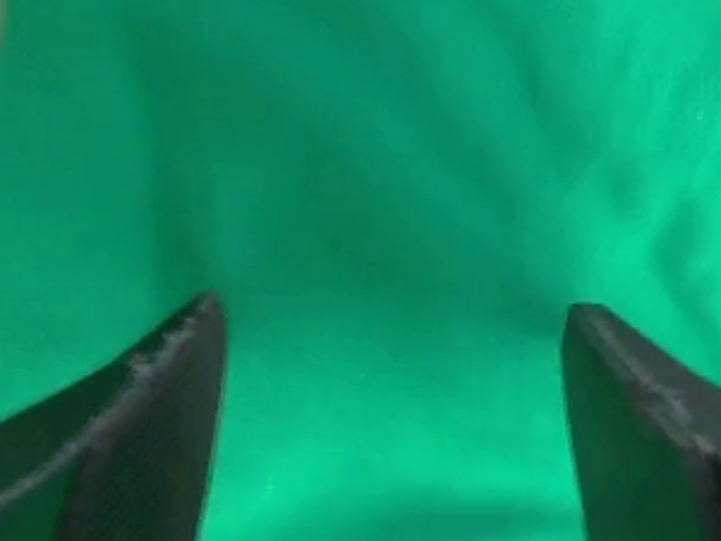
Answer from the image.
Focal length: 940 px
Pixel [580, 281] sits 16.4 cm from the camera.
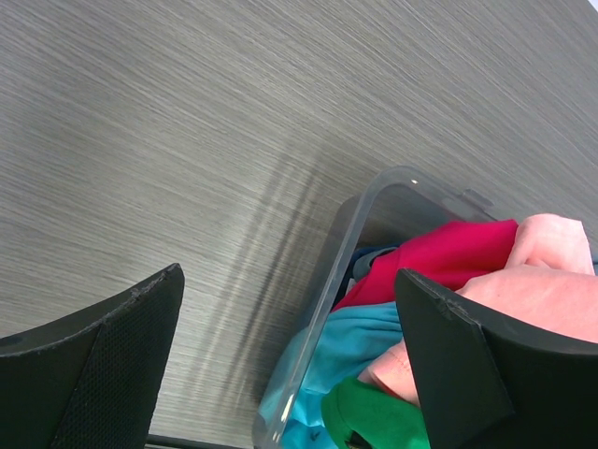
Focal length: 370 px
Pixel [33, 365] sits 6.1 cm from the camera.
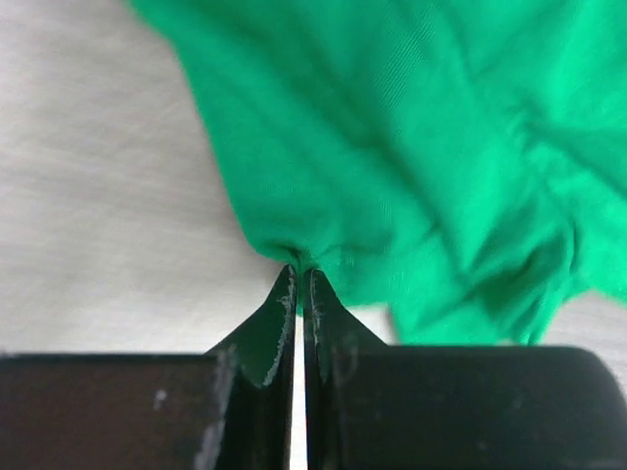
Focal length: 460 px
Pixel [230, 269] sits 15.0 cm from the camera.
